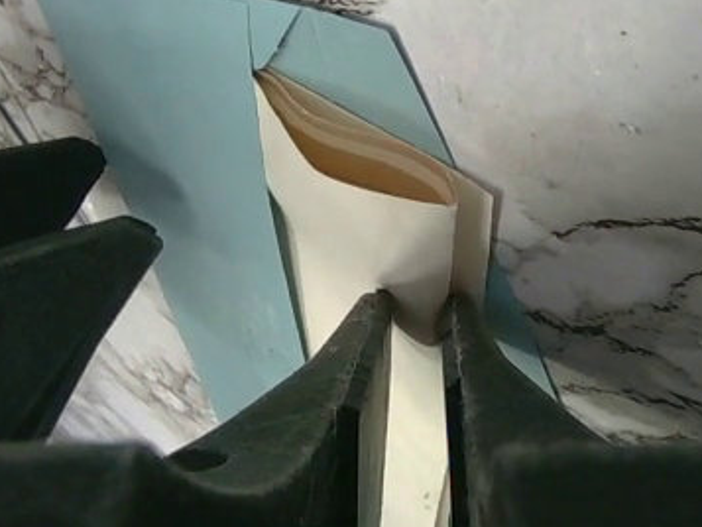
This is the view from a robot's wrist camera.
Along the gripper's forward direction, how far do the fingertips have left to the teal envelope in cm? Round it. 6 cm
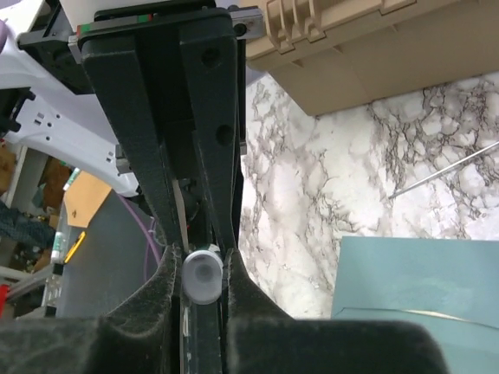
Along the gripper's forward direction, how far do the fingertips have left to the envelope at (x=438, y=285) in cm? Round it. 9 cm
